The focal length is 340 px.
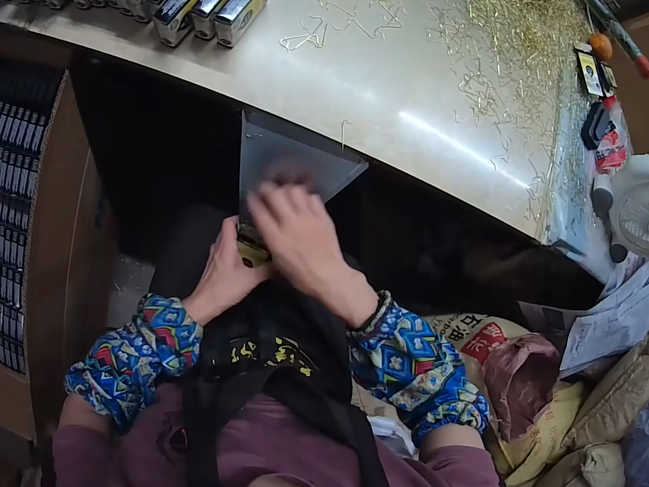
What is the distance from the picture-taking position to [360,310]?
14.18 inches

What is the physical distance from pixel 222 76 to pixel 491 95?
34.9 cm

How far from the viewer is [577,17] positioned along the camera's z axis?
1.427ft

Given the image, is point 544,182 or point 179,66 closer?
point 179,66

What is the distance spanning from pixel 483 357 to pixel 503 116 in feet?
1.668

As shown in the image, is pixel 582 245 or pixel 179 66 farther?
pixel 582 245

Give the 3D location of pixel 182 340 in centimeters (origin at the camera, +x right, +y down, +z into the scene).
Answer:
(-15.6, 11.1, 34.0)

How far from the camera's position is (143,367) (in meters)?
0.321

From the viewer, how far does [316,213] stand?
370mm

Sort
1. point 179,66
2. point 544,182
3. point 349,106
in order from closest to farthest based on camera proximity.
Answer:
point 179,66 < point 349,106 < point 544,182

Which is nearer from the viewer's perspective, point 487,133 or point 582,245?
point 487,133

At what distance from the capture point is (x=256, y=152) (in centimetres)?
36.1

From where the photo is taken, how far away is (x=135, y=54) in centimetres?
26.8

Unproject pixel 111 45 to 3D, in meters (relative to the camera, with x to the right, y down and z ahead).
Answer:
(-0.229, -0.203, 0.258)

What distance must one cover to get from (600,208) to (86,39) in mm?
855

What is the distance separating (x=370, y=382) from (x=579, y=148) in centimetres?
53.4

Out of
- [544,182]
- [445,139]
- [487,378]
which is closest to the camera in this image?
[445,139]

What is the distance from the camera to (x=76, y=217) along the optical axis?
431 mm

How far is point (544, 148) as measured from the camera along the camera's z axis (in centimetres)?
43.0

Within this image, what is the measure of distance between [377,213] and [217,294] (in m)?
0.829

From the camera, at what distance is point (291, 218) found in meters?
0.359

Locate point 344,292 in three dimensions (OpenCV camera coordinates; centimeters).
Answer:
(2.1, 5.2, 35.9)

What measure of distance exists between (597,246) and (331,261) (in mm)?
535
